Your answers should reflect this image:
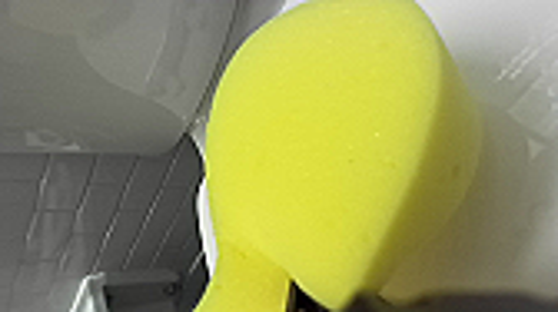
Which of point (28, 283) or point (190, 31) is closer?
point (190, 31)

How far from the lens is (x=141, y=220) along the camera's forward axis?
77.5cm

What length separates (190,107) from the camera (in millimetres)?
437

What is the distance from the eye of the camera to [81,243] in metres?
0.727

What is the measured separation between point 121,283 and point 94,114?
2.146ft

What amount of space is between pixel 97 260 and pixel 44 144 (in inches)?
20.59

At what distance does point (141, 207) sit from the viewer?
75.1cm

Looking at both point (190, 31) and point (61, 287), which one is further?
point (61, 287)

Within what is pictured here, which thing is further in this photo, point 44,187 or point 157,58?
point 44,187

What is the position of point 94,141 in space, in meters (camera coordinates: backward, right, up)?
(-0.409, -0.249, 0.025)

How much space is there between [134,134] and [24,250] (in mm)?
505

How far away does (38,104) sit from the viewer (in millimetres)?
333

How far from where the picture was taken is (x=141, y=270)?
34.79 inches

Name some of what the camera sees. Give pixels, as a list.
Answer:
- sponge (333, 157)

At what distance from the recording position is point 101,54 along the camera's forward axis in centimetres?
33.4

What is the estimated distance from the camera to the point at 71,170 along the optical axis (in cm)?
61.2

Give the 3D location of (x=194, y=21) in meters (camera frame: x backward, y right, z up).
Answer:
(-0.375, -0.099, 0.178)

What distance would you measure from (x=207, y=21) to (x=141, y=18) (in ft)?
0.275
